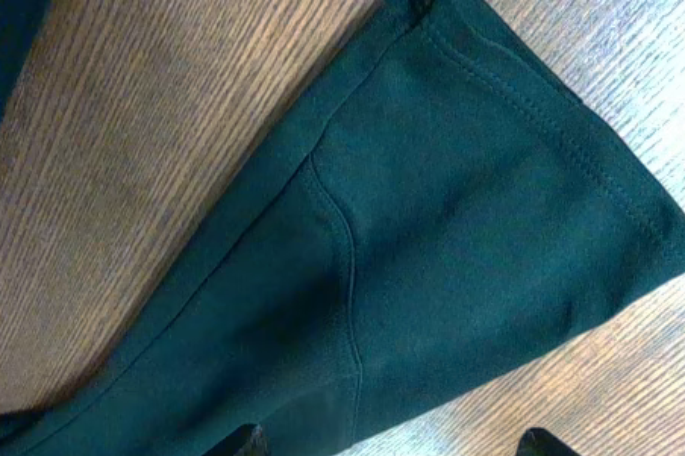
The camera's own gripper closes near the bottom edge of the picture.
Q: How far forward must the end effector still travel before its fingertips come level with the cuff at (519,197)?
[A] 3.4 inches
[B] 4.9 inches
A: A
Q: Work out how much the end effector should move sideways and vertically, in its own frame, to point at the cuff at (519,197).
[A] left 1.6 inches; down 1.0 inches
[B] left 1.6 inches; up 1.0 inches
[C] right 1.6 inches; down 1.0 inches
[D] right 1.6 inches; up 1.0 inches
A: D
